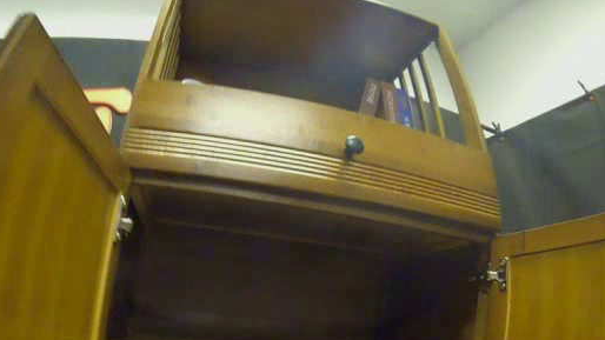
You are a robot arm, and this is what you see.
The point at (x=337, y=302) — depth? Tell me briefly. Answer: 0.772 meters or so.
distance camera the point at (x=445, y=284)
Answer in a sentence. Answer: It's 0.618 meters away.
What distance separates the point at (x=304, y=73) from the camera? Tell me briefly. Answer: Roughly 1.001 meters.
Is the point at (x=438, y=12) nearer the camera than the point at (x=195, y=28), or is it the reverse? Answer in a sentence. Answer: The point at (x=195, y=28) is in front.
What distance separates the point at (x=22, y=155) from the camera? Tell me briefly. Answer: 0.158 meters or so.
Would the point at (x=212, y=293) be more than 1 meter from the camera in this shot? (yes/no) Answer: no
What distance separates the point at (x=212, y=293) from the point at (x=445, y=284)? Tell me briefly. Answer: Roughly 0.457 meters.
